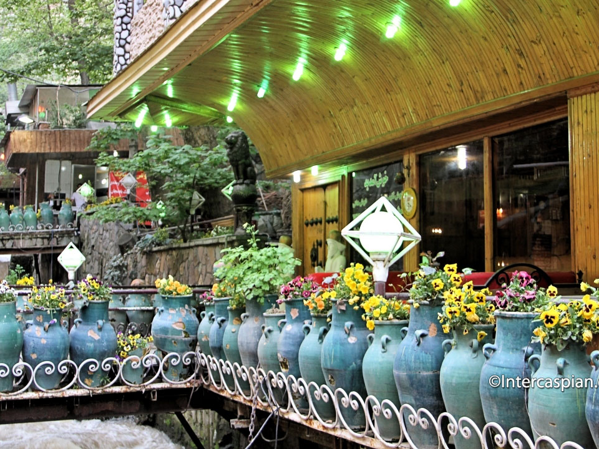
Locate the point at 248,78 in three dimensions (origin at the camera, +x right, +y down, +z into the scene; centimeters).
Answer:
(-74, -212, 1121)

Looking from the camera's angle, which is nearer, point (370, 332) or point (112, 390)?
point (370, 332)

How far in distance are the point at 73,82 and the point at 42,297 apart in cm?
4210

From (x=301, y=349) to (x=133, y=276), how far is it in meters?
15.1

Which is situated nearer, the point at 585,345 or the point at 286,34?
the point at 585,345

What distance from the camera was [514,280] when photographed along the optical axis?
13.6 feet

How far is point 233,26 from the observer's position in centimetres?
818

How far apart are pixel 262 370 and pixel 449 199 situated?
4491 mm

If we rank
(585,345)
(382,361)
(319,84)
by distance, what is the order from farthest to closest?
(319,84) → (382,361) → (585,345)

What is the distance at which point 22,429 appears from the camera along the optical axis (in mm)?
13785

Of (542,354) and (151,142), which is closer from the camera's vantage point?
(542,354)

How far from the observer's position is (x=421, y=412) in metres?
4.47

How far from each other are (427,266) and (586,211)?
335cm

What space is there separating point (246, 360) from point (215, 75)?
17.9ft

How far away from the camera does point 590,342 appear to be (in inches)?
153

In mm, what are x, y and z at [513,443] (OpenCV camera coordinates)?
(1057, 1079, 3831)

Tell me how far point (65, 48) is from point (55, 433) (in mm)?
17375

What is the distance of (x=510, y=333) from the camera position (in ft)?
13.2

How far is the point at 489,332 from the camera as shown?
14.2ft

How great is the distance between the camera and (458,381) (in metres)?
4.20

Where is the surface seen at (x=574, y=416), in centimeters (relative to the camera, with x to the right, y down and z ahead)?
(126, 88, 355)

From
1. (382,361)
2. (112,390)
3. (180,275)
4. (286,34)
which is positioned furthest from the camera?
(180,275)

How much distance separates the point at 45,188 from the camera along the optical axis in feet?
112
